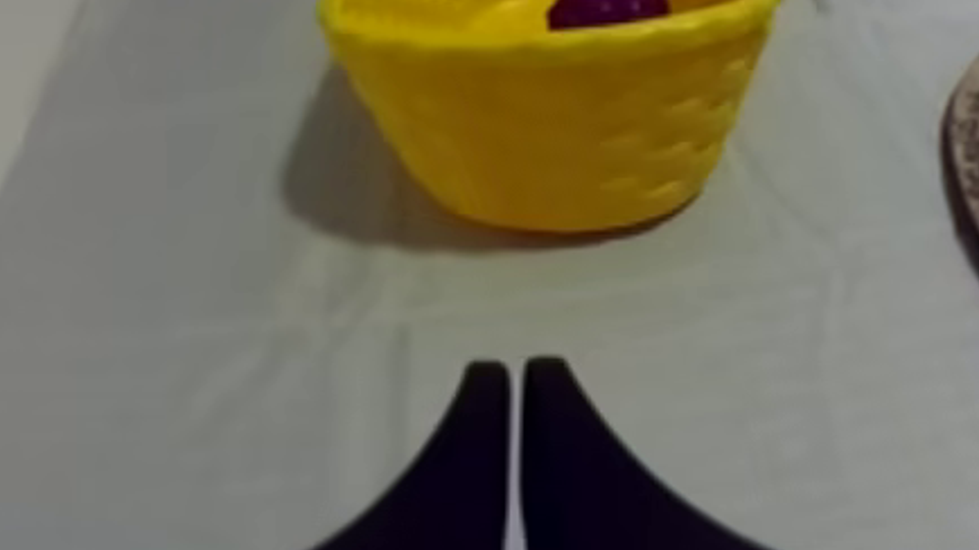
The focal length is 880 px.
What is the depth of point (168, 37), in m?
0.585
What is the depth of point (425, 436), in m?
0.329
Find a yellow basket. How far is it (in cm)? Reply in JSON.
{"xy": [558, 127], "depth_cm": 33.4}
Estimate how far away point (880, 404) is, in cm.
30.8
